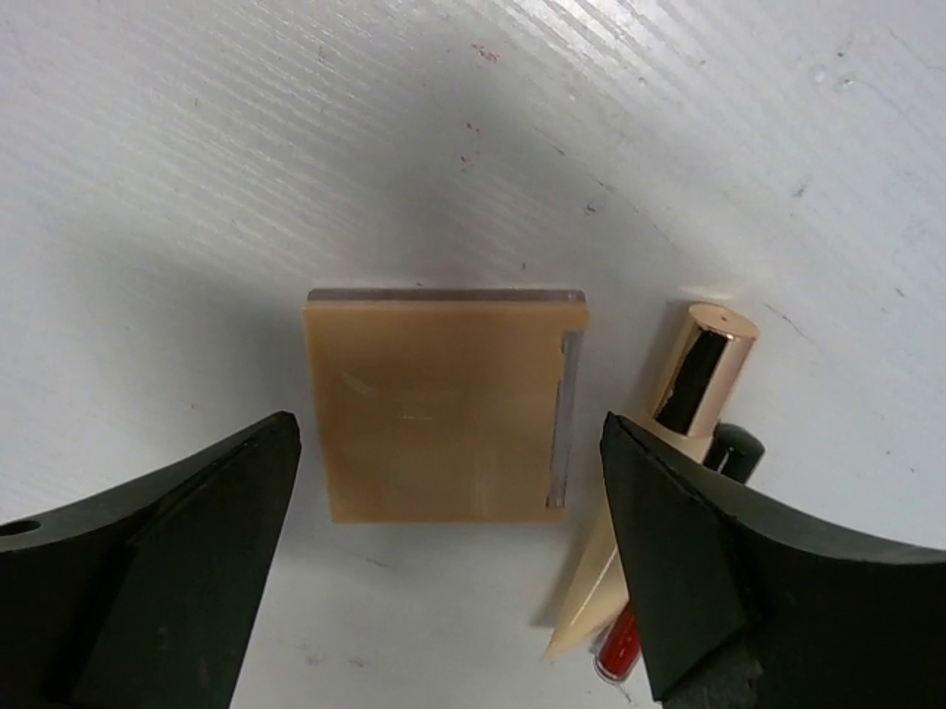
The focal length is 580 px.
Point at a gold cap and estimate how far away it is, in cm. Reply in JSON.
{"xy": [674, 424], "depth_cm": 14.6}
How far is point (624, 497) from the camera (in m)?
0.13
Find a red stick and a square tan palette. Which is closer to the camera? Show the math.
Red stick: pixel (621, 640), depth ≈ 19.3 cm
Square tan palette: pixel (436, 402), depth ≈ 14.9 cm
Depths: 14.9 < 19.3
Closer to the camera: square tan palette
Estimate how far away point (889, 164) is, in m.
0.13
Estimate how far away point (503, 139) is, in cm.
12.5
